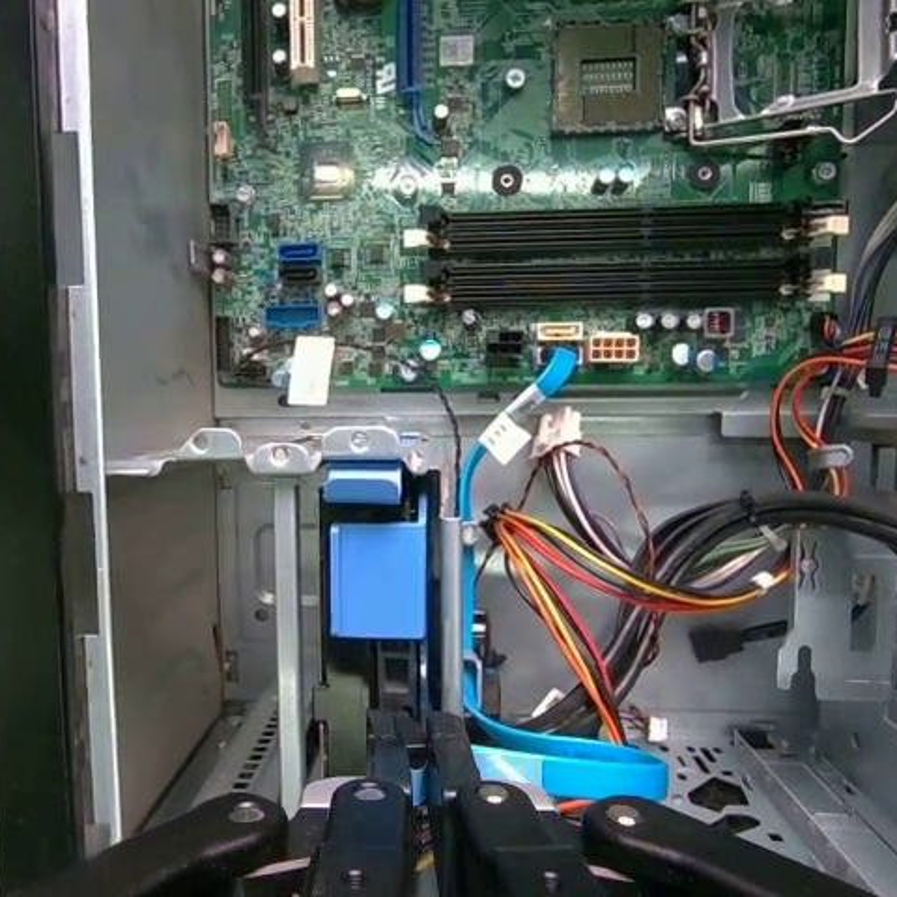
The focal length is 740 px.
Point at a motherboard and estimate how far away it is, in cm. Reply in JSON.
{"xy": [464, 187], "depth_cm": 29.1}
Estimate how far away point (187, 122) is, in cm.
28.2
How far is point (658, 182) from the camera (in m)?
0.283
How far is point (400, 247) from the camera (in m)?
0.296
